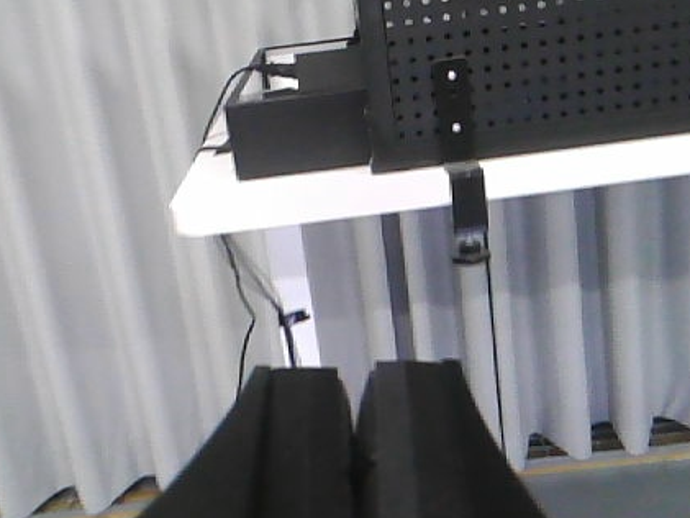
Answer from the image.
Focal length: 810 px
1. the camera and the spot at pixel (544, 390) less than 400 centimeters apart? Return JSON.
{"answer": true}
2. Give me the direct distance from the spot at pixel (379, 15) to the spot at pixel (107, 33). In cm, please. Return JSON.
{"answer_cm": 86}
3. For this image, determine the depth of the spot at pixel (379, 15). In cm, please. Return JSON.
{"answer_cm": 66}
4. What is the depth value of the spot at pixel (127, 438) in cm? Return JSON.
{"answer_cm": 169}
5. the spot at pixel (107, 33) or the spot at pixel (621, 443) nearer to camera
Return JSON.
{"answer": "spot at pixel (107, 33)"}
